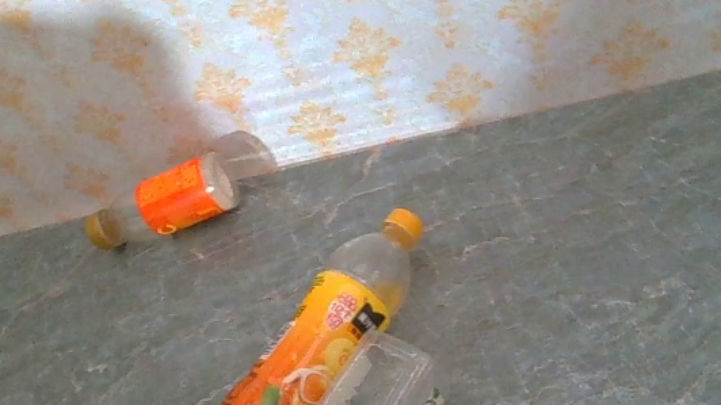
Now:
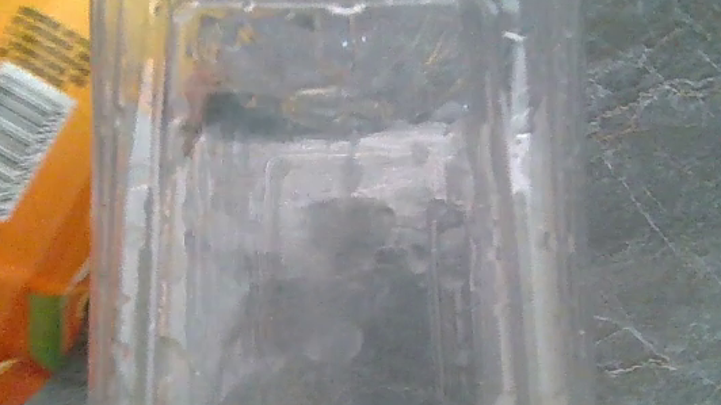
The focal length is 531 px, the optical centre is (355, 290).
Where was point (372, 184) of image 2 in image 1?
out of view
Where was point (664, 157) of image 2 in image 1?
out of view
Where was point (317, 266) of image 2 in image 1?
out of view
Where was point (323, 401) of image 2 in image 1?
out of view
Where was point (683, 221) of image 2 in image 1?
out of view
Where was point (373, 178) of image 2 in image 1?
out of view
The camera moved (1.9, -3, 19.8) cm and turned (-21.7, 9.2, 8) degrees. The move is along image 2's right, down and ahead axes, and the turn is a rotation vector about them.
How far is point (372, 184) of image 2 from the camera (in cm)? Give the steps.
Match in image 1: out of view, so can't triangulate
Estimated depth ≈ 15.5 cm
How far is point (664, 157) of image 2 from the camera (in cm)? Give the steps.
Match in image 1: out of view, so can't triangulate
Estimated depth ≈ 14.2 cm
